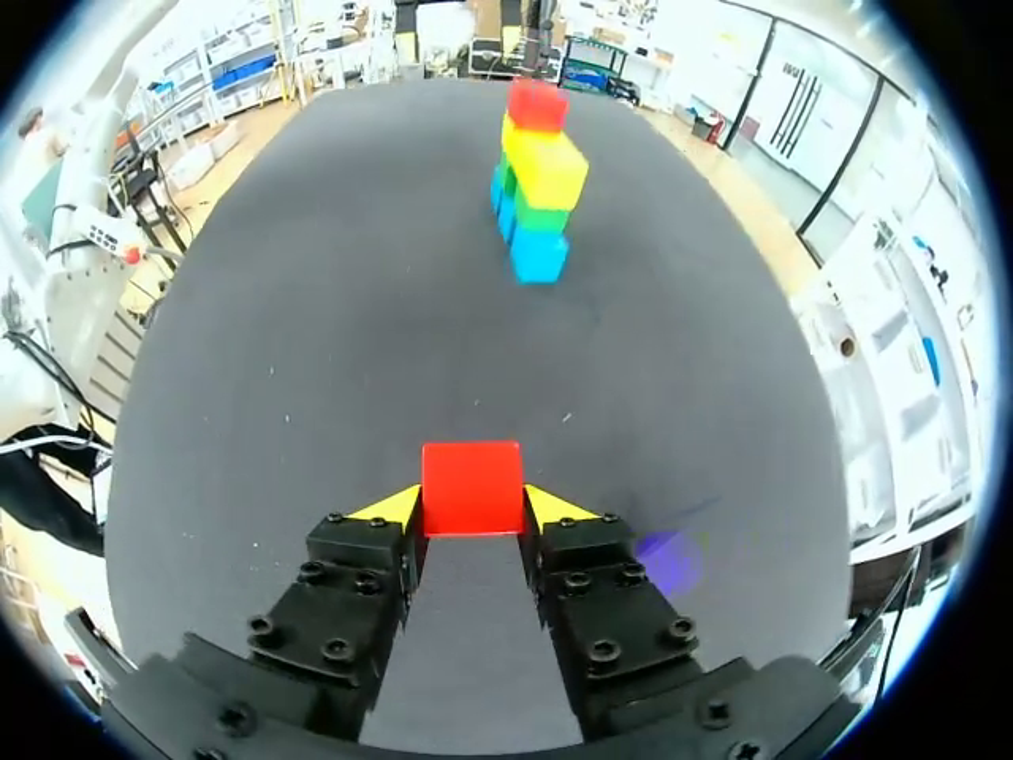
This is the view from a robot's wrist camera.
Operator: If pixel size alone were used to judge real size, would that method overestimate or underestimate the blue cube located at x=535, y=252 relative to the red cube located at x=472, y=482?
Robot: Underestimate.
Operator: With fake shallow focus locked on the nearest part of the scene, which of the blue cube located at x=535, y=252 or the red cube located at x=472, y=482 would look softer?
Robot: The blue cube.
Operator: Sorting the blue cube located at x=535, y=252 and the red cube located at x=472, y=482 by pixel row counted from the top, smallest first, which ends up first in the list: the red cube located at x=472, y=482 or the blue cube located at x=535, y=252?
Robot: The blue cube.
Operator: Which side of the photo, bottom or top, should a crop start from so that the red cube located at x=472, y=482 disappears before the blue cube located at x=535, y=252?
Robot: Bottom.
